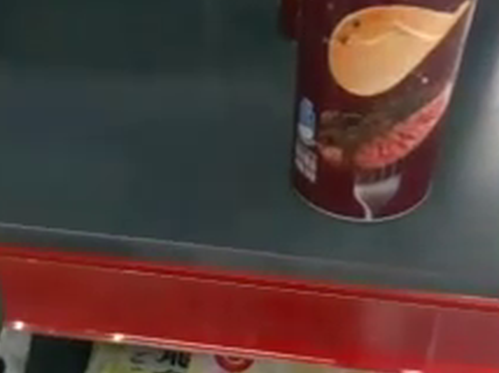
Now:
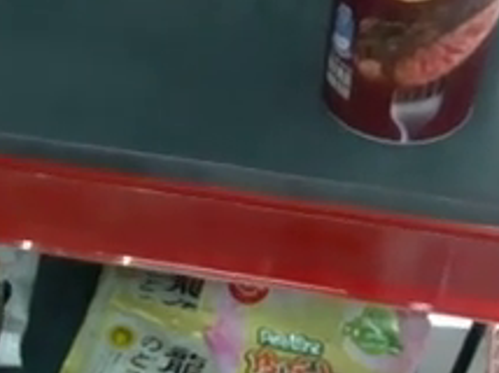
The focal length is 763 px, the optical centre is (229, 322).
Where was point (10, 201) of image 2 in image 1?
[3, 286]
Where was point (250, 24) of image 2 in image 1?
[224, 114]
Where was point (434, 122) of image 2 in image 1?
[395, 201]
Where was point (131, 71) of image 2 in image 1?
[114, 161]
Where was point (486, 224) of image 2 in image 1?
[447, 293]
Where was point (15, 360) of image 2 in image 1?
out of view
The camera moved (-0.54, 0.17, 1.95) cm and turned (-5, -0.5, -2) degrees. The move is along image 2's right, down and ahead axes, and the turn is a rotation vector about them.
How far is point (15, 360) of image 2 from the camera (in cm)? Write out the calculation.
Match in image 1: out of view, so can't triangulate
Estimated depth ~ 71.9 cm
